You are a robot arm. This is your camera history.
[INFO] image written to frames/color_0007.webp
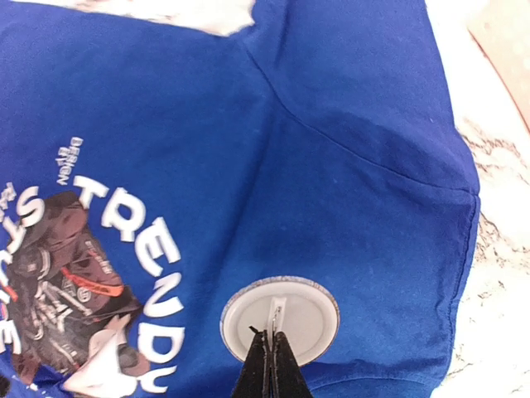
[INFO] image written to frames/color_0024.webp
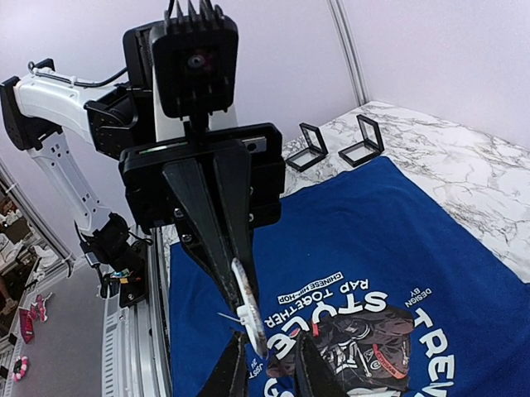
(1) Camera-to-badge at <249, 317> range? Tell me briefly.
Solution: Somewhere near 9.7cm.
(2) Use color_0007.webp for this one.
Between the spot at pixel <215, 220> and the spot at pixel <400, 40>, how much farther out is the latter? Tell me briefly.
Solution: 2.9cm farther.
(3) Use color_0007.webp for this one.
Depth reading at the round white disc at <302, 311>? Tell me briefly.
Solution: That's 9.2cm.
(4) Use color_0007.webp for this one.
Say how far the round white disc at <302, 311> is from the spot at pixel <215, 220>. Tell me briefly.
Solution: About 7.4cm.
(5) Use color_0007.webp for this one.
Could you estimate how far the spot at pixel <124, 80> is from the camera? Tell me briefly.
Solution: Its depth is about 17.1cm.
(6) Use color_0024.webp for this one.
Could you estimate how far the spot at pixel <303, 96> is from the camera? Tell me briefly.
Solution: 76.9cm, roughly.
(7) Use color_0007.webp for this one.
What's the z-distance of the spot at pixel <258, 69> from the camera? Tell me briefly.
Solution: Estimated at 15.5cm.
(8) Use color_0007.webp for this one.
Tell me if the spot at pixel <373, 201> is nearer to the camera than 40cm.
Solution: Yes.
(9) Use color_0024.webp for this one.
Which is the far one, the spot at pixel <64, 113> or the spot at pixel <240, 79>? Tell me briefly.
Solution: The spot at pixel <240, 79> sits farther back.
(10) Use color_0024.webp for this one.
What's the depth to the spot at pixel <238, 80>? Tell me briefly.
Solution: It's 68.2cm away.
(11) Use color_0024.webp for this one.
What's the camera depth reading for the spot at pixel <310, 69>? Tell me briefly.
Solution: Maybe 74.1cm.
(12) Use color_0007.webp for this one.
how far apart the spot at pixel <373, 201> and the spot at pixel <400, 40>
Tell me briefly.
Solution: It's about 12.9cm.
